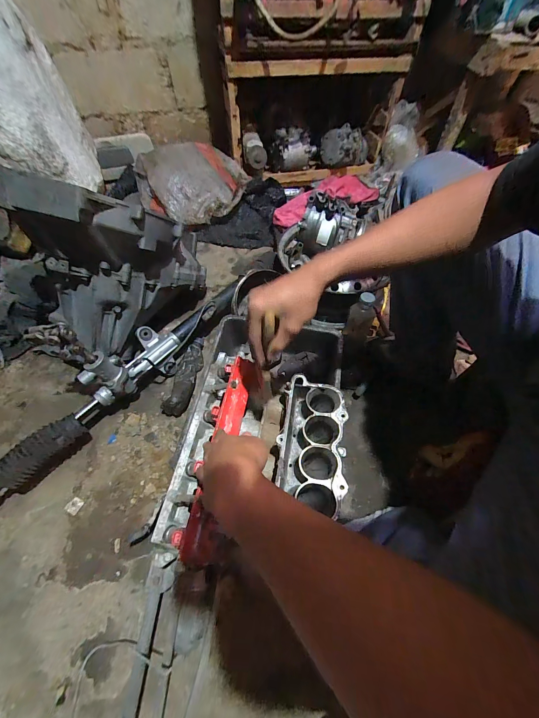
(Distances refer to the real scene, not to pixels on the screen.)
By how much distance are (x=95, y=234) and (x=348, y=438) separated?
68.6 cm

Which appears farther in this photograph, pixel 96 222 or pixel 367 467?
pixel 367 467

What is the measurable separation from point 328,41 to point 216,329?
0.872 meters

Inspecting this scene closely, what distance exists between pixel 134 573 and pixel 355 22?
146.0 cm

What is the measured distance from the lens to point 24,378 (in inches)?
28.63

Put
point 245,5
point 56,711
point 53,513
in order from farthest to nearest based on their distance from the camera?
point 245,5 → point 53,513 → point 56,711

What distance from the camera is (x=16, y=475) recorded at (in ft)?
1.756

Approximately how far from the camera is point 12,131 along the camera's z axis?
69.5 centimetres

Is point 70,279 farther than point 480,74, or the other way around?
point 480,74

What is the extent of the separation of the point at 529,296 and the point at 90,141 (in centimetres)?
128.2

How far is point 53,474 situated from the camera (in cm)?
61.7

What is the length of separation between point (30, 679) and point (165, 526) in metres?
0.363

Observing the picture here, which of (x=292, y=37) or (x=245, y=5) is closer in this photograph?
(x=245, y=5)

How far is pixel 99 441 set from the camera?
2.142ft

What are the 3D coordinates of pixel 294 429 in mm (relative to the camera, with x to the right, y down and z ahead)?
(47, 133, 525)

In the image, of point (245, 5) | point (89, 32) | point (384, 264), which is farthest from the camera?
point (89, 32)

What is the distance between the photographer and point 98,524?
1.869 ft

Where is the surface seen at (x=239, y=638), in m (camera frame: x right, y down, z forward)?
(-0.049, 0.465, 0.462)

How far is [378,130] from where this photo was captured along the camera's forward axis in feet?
3.449

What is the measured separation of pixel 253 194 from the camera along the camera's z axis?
3.407 ft

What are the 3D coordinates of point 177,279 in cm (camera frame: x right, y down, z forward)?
(-23.4, -20.3, 70.8)

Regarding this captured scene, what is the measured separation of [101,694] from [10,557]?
0.294 metres

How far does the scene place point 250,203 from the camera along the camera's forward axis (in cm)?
105.5
